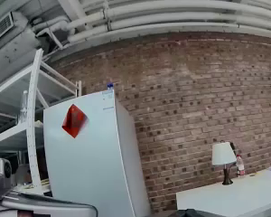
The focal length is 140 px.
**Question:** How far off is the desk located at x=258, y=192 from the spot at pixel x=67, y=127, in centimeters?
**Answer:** 121.4 cm

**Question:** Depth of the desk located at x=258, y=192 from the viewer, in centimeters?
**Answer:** 47.3 cm

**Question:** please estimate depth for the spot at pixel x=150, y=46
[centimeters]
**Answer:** 161.4 cm

